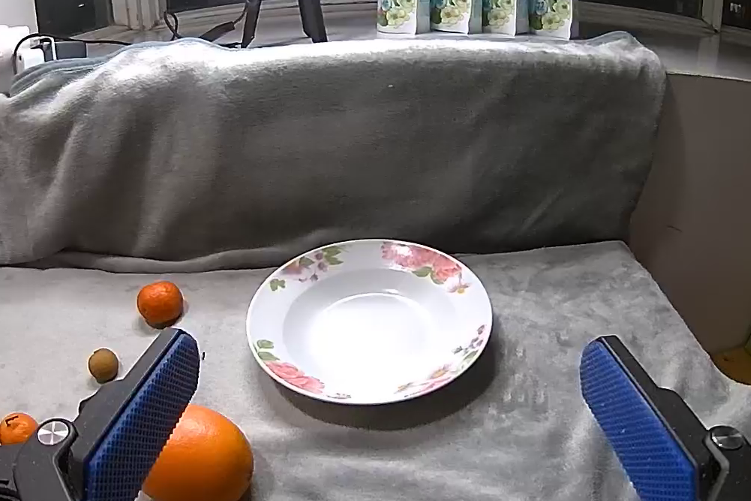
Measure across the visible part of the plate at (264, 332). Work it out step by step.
True size: about 17.7 cm
Edge pixels: (246, 328), (492, 316)
Size in the image = sqrt((492 - 246)^2 + (328 - 316)^2) = 246 px
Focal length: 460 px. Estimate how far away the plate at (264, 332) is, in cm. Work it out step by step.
Distance = focal length * true size / size in the image = 460 * 17.7 / 246 = 33.1 cm
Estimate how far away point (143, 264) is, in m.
0.43
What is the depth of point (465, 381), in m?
0.30
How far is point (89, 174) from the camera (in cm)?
37.2
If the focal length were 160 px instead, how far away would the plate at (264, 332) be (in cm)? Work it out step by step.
Distance = focal length * true size / size in the image = 160 * 17.7 / 246 = 11.5 cm
